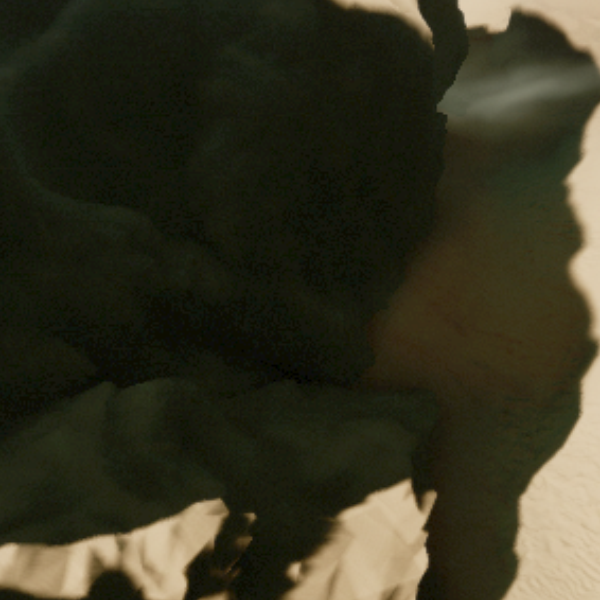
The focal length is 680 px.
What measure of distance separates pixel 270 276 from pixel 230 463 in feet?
30.0

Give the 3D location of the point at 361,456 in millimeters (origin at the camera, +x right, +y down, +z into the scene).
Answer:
(1514, 3896, 16127)

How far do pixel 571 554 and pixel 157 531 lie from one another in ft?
34.6

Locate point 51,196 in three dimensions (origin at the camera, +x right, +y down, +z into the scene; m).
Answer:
(-7.60, -2.99, 22.00)

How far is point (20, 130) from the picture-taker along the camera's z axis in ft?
81.5

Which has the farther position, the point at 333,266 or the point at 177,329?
the point at 333,266

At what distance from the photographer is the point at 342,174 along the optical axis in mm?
23748

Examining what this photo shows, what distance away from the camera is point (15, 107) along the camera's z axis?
25.3m

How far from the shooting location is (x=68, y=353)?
18.4m

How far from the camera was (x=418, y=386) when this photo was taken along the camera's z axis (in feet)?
71.3

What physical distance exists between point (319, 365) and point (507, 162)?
14151 millimetres

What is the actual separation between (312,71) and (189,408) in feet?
40.3

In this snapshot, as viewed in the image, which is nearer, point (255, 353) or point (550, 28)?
point (255, 353)

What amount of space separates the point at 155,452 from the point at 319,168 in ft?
39.4

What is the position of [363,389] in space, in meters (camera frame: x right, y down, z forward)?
(2.10, 3.02, 21.96)

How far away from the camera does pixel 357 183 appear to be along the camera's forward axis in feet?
78.3

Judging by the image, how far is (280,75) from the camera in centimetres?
2333

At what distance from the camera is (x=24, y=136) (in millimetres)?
24871

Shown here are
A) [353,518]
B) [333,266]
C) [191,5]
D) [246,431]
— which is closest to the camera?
[353,518]

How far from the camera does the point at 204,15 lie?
25.7 metres

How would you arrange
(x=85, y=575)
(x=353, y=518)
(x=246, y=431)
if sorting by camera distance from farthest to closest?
(x=246, y=431)
(x=353, y=518)
(x=85, y=575)

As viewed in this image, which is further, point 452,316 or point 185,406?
point 452,316

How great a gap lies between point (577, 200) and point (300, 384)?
42.1 feet
